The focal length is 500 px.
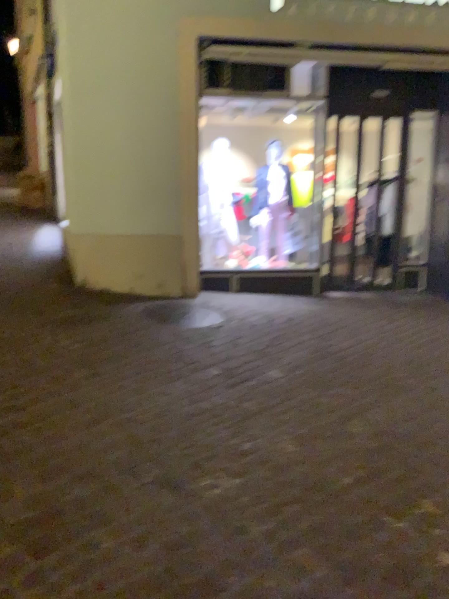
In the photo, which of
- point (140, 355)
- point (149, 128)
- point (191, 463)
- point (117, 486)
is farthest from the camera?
point (149, 128)

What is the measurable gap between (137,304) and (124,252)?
563 millimetres

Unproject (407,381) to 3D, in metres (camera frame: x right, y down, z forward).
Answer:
(1.21, 0.58, 3.29)

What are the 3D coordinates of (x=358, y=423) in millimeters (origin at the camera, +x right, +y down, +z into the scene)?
(725, 705, 2705)

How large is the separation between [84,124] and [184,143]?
96 cm

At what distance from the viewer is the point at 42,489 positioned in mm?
1996

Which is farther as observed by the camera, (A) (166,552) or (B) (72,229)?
(B) (72,229)

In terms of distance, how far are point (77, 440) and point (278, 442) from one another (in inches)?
38.1

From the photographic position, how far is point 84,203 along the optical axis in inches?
189

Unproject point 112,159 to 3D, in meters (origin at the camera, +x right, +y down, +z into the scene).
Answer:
(-1.06, -1.28, 4.78)

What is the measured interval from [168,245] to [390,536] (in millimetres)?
3575

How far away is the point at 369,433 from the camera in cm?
262

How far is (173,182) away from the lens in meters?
4.89

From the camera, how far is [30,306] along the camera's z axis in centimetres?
425

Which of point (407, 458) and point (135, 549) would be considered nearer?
point (135, 549)

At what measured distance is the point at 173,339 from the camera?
3816 millimetres

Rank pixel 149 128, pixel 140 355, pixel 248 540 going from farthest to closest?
1. pixel 149 128
2. pixel 140 355
3. pixel 248 540

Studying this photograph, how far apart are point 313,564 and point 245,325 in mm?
2635

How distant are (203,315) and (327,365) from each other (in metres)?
1.39

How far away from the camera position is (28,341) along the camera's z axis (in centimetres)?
348

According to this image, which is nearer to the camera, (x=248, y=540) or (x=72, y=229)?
(x=248, y=540)

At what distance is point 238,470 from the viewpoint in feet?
7.30

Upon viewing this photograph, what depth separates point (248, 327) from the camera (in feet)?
13.8
